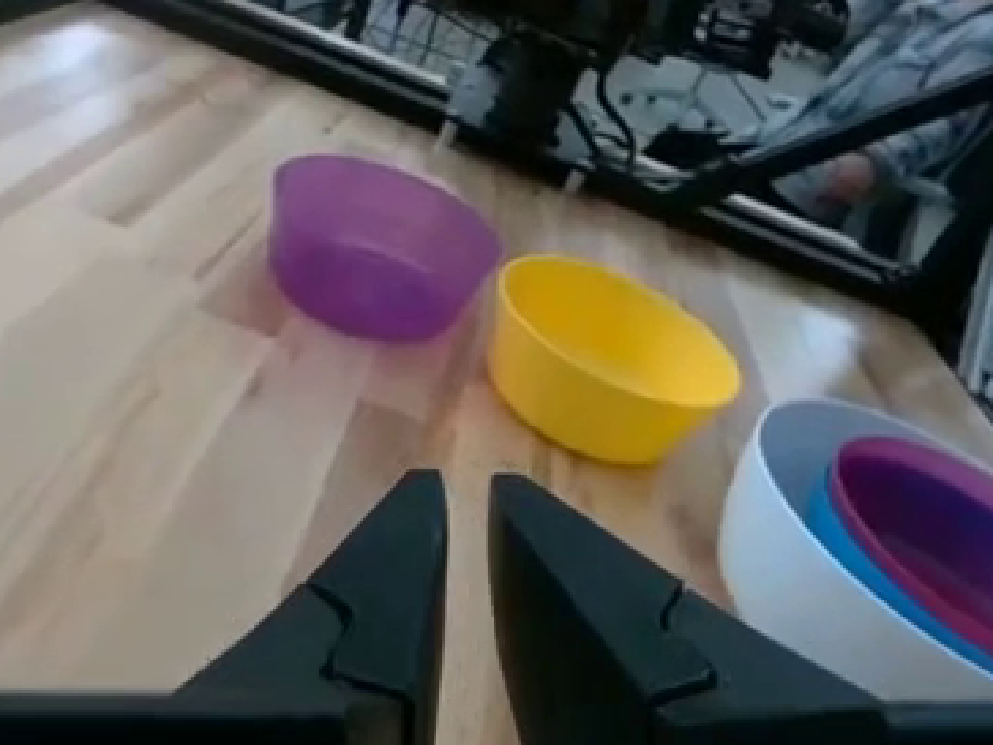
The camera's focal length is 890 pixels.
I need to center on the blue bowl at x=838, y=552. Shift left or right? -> Right, I think.
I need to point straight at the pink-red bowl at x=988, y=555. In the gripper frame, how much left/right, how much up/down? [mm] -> Shift 245 mm to the right and 146 mm down.
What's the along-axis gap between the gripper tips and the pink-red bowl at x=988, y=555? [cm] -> Roughly 23.1 cm.
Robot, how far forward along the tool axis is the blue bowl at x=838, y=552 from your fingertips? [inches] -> Roughly 7.0 in ahead of the tips.
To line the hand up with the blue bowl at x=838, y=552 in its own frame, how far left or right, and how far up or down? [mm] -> The in-plane displacement from the gripper axis to the blue bowl at x=838, y=552 amounts to 149 mm to the right and 112 mm down.
